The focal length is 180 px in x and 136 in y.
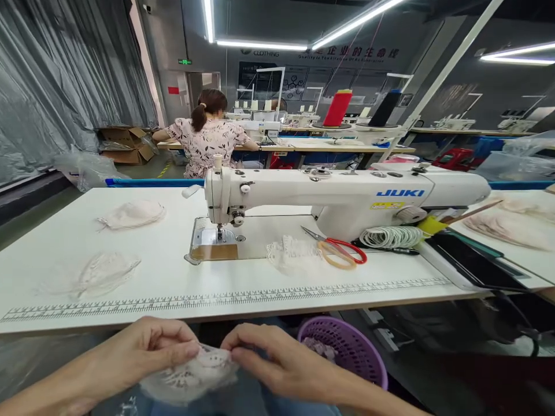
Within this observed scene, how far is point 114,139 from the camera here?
6.849 feet

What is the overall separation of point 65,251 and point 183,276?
26.0cm

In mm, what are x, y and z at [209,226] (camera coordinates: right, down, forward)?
(-177, 66, 447)

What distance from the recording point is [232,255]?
0.378 m

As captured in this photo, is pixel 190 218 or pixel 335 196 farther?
pixel 190 218

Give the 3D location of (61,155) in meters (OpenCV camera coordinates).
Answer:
(-2.184, -0.714, 1.393)

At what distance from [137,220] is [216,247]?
23.6 centimetres

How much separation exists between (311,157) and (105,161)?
2.187 metres

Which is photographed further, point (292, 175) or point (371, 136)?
point (371, 136)

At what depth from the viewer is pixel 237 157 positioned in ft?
5.522

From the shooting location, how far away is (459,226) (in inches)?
26.73

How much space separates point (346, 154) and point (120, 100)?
11.621 ft

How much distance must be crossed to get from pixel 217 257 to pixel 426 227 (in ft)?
1.471

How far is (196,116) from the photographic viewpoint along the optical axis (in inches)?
35.89

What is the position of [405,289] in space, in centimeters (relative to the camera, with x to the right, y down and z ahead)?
(23.1, 20.4, 40.6)

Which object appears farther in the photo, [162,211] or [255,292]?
[162,211]

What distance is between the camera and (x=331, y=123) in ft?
1.835

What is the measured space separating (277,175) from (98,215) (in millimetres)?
481

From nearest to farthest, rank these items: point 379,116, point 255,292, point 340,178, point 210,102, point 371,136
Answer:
point 255,292 → point 340,178 → point 379,116 → point 210,102 → point 371,136

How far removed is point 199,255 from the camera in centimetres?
36.0

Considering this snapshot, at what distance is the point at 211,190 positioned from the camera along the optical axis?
28.6 cm

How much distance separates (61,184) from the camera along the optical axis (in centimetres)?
147.1

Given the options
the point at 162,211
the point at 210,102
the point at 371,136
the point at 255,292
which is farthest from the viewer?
the point at 371,136
